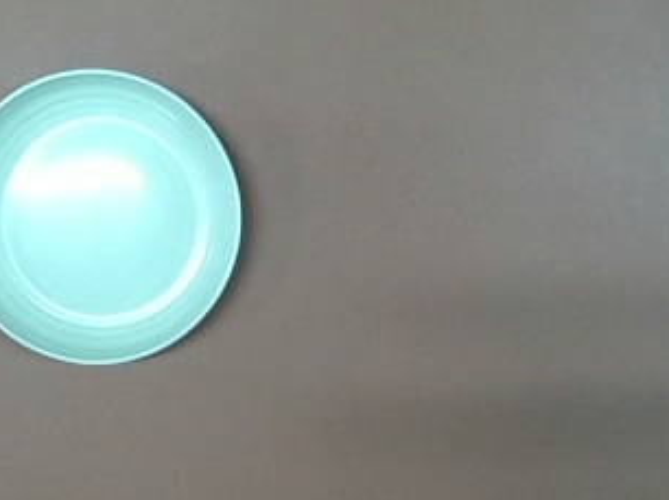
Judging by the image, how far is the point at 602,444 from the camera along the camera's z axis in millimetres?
628

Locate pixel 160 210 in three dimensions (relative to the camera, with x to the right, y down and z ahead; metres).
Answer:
(-0.122, -0.027, 0.585)

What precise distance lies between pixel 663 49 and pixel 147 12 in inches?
14.09

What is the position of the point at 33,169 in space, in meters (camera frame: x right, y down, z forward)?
(-0.210, -0.056, 0.575)

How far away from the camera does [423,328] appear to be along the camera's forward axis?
0.611m

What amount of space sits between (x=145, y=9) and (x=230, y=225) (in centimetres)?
16.1

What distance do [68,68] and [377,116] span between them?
21.7cm

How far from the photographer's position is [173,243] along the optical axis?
586 mm

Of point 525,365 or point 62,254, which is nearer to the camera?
point 62,254

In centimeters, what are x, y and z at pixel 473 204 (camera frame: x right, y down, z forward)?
(9.6, -3.1, 60.9)

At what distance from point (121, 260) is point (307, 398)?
165 millimetres

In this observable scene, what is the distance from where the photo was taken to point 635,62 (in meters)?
0.615

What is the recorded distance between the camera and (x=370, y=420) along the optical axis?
2.005ft

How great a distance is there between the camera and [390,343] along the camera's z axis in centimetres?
60.9

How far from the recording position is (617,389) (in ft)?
2.056

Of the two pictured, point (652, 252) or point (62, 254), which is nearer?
point (62, 254)

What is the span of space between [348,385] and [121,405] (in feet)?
0.538

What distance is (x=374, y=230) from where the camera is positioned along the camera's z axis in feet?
1.982

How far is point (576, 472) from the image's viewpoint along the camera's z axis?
0.628 m

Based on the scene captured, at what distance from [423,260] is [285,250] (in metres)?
0.097
